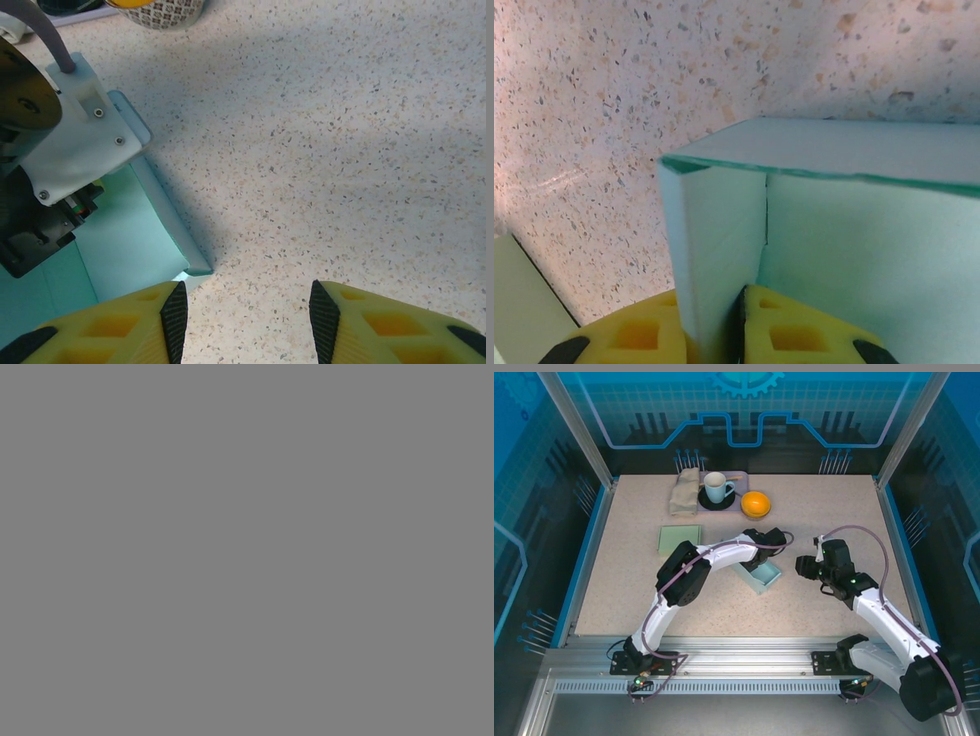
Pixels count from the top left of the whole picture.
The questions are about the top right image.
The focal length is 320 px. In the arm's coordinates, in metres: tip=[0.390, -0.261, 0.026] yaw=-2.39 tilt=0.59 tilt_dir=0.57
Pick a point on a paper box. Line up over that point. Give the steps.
Paper box: at (716, 244)
Where the gripper would land: (748, 274)
Offset right in the image ≈ 0.010 m (as if seen from straight overhead; perspective puts the point's pixel left of the landing spot)
Offset up in the image ≈ 0.031 m
Image right, in the arm's axes = (cos(yaw), sin(yaw)) = (cos(-2.39), sin(-2.39)) = (-0.731, -0.683)
Image up, in the arm's axes = (-sin(yaw), cos(yaw)) = (0.683, -0.731)
Move = offset right × image right + offset up × image up = 0.010 × (-0.731, -0.683) + 0.031 × (0.683, -0.731) = (0.014, -0.029) m
Target = tip + move = (0.390, -0.261) + (0.014, -0.029) = (0.404, -0.290) m
Length of the move = √(0.014² + (-0.029)²) = 0.032 m
Lined up before the move (within 0.02 m)? 0.032 ≥ 0.02, so no
